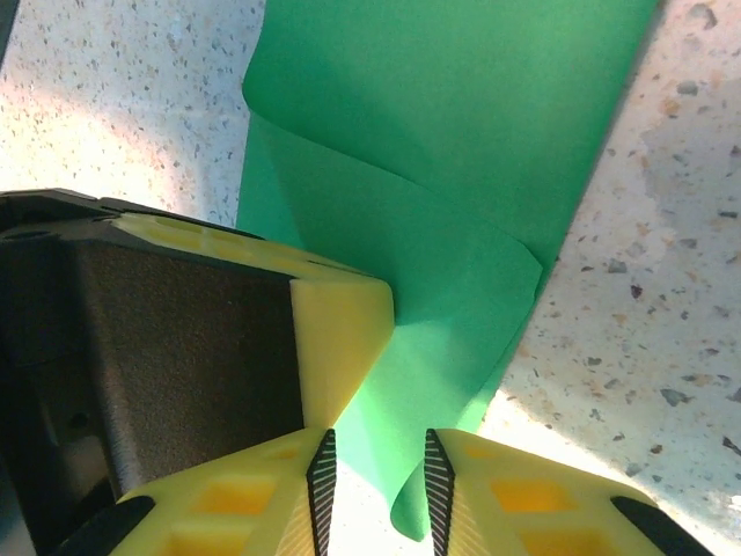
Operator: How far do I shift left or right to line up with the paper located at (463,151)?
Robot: 0.018 m to the right
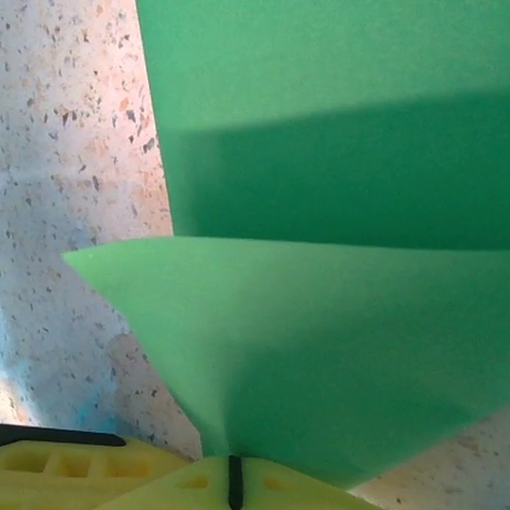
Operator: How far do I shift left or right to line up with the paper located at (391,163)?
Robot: 0.022 m to the right
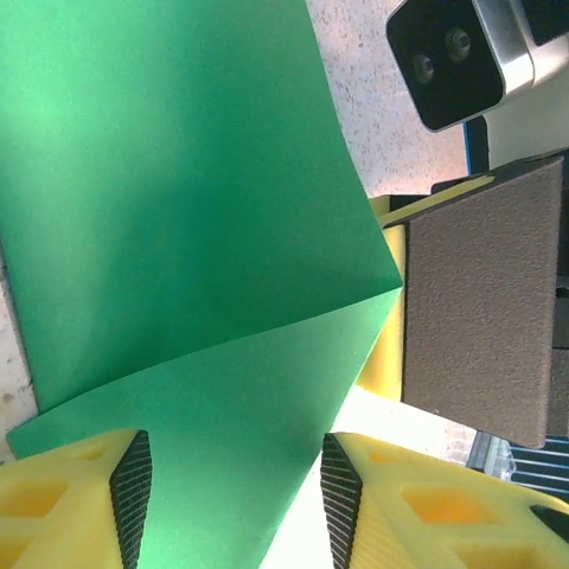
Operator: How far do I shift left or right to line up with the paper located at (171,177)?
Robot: 0.017 m to the left
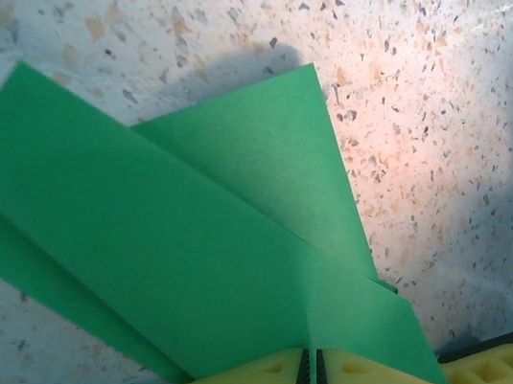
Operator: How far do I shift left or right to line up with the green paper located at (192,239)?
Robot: 0.024 m to the left
